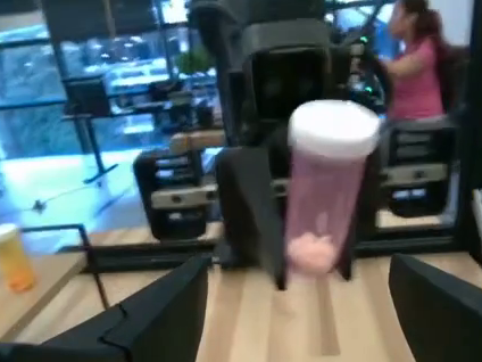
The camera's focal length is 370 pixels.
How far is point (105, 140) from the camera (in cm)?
430.7
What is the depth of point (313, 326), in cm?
48.7
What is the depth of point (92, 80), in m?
4.088
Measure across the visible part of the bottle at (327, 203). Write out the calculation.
True size ~ 6.3 cm
Edges: (321, 274), (336, 100)
Apparent size = sqrt((336 - 321)**2 + (274 - 100)**2) = 175 px
